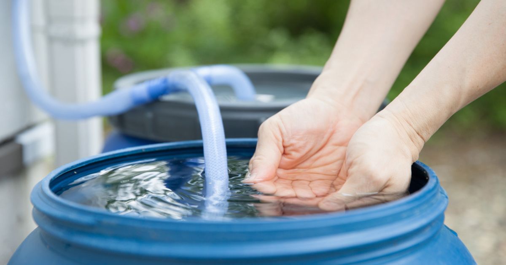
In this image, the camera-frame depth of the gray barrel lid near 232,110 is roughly 119.0 centimetres.
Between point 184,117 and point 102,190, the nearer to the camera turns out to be point 102,190.
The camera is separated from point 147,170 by 98.7 centimetres.
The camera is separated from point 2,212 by 147.5 centimetres.
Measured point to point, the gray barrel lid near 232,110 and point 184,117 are 8.0 centimetres apart.
